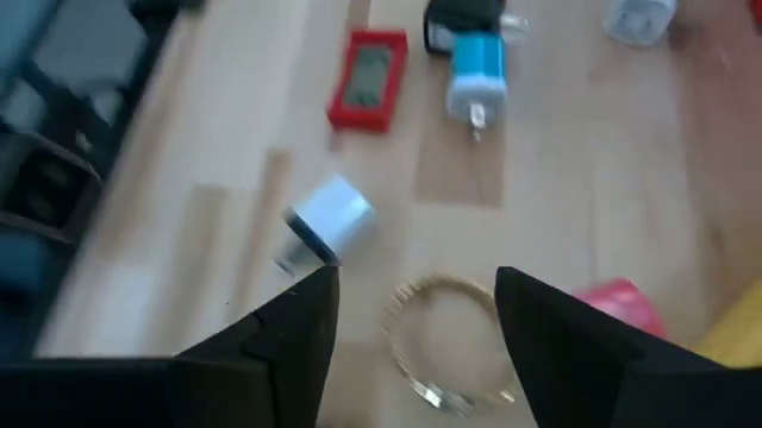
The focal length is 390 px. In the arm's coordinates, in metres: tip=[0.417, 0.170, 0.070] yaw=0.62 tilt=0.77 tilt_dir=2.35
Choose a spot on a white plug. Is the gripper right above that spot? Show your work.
White plug: at (324, 222)
Going straight down, the gripper lands at: (430, 321)
Error right in the picture ≈ -0.046 m
Error up in the picture ≈ 0.041 m
Picture right, in the arm's axes = (cos(yaw), sin(yaw)) = (cos(0.62), sin(0.62)) = (0.814, 0.581)
Picture up, in the arm's axes = (-sin(yaw), cos(yaw)) = (-0.581, 0.814)
Move = error right * picture right + error up * picture up = -0.046 * (0.814, 0.581) + 0.041 * (-0.581, 0.814) = (-0.061, 0.007) m
New position = tip + move = (0.417, 0.170) + (-0.061, 0.007) = (0.356, 0.177) m
Length of the move = sqrt((-0.061)^2 + 0.007^2) = 0.061 m
Lined up (within 0.02 m)? 0.061 >= 0.02, so no
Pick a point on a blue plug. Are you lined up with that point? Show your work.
Blue plug: at (479, 69)
Going straight down, the gripper lands at: (430, 321)
Error right in the picture ≈ 0.031 m
Error up in the picture ≈ 0.117 m
Picture right, in the arm's axes = (cos(yaw), sin(yaw)) = (cos(0.62), sin(0.62)) = (0.814, 0.581)
Picture up, in the arm's axes = (-sin(yaw), cos(yaw)) = (-0.581, 0.814)
Move = error right * picture right + error up * picture up = 0.031 * (0.814, 0.581) + 0.117 * (-0.581, 0.814) = (-0.043, 0.113) m
New position = tip + move = (0.417, 0.170) + (-0.043, 0.113) = (0.374, 0.283) m
Length of the move = sqrt((-0.043)^2 + 0.113^2) = 0.121 m
Lined up (within 0.02 m)? 0.121 >= 0.02, so no
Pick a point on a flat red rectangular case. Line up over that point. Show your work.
Flat red rectangular case: at (372, 79)
Going straight down, the gripper lands at: (430, 321)
Error right in the picture ≈ -0.027 m
Error up in the picture ≈ 0.133 m
Picture right, in the arm's axes = (cos(yaw), sin(yaw)) = (cos(0.62), sin(0.62)) = (0.814, 0.581)
Picture up, in the arm's axes = (-sin(yaw), cos(yaw)) = (-0.581, 0.814)
Move = error right * picture right + error up * picture up = -0.027 * (0.814, 0.581) + 0.133 * (-0.581, 0.814) = (-0.099, 0.093) m
New position = tip + move = (0.417, 0.170) + (-0.099, 0.093) = (0.318, 0.263) m
Length of the move = sqrt((-0.099)^2 + 0.093^2) = 0.136 m
Lined up before the move (within 0.02 m)? 0.136 >= 0.02, so no
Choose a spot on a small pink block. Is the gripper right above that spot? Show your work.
Small pink block: at (619, 304)
Going straight down, the gripper lands at: (430, 321)
Error right in the picture ≈ 0.073 m
Error up in the picture ≈ 0.001 m
Picture right, in the arm's axes = (cos(yaw), sin(yaw)) = (cos(0.62), sin(0.62)) = (0.814, 0.581)
Picture up, in the arm's axes = (-sin(yaw), cos(yaw)) = (-0.581, 0.814)
Move = error right * picture right + error up * picture up = 0.073 * (0.814, 0.581) + 0.001 * (-0.581, 0.814) = (0.059, 0.043) m
New position = tip + move = (0.417, 0.170) + (0.059, 0.043) = (0.476, 0.213) m
Length of the move = sqrt(0.059^2 + 0.043^2) = 0.073 m
Lined up (within 0.02 m)? 0.073 >= 0.02, so no
